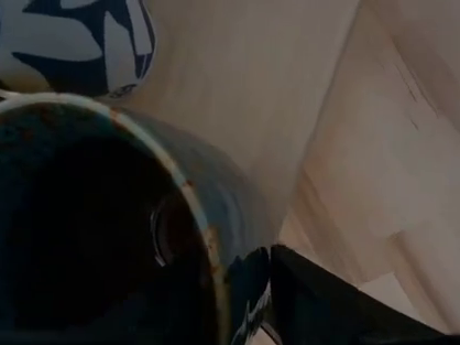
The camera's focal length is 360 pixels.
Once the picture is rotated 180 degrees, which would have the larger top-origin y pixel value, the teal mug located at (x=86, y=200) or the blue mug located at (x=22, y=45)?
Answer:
The blue mug.
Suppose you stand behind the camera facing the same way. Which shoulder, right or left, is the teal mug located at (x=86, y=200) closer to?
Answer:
Left.
